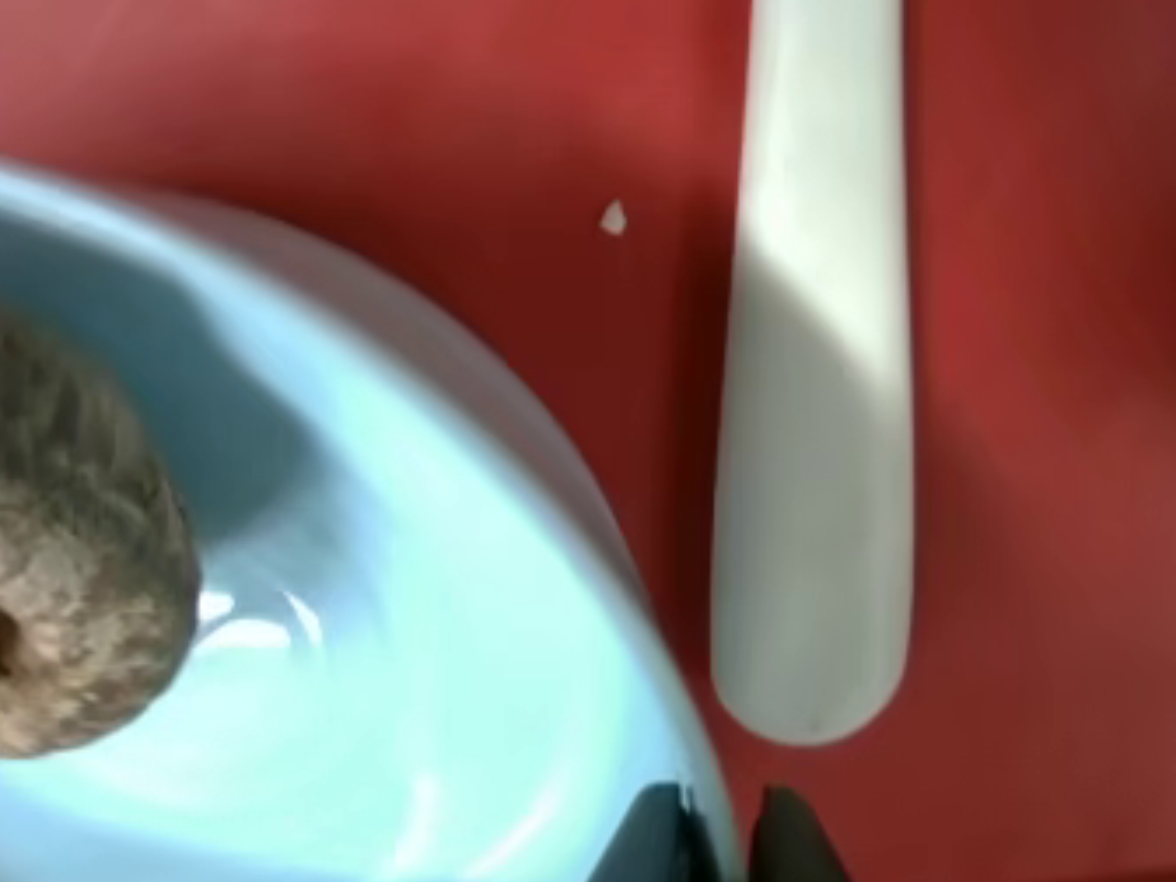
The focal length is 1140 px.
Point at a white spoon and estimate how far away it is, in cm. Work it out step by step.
Location: (813, 453)
Opposite edges: (733, 276), (904, 276)
Apparent size = 904 - 733 = 171 px
Real size: about 1.7 cm
Depth = focal length * real size / apparent size = 1140 * 1.7 / 171 = 11.3 cm
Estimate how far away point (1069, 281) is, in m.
0.118
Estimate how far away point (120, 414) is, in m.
0.089
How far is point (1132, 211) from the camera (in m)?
0.116
